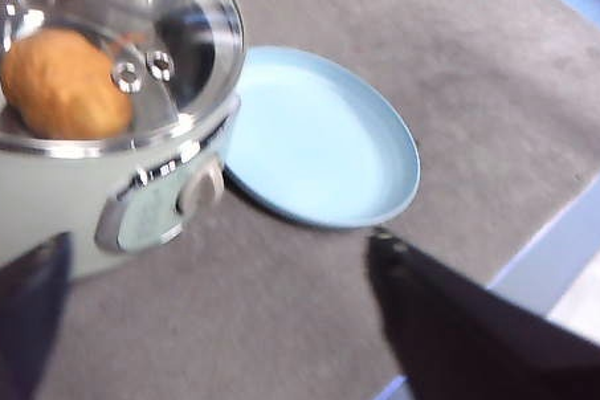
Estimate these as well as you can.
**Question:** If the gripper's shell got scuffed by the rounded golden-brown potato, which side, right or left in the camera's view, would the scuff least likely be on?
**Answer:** right

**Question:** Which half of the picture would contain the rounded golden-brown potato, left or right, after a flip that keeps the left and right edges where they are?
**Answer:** left

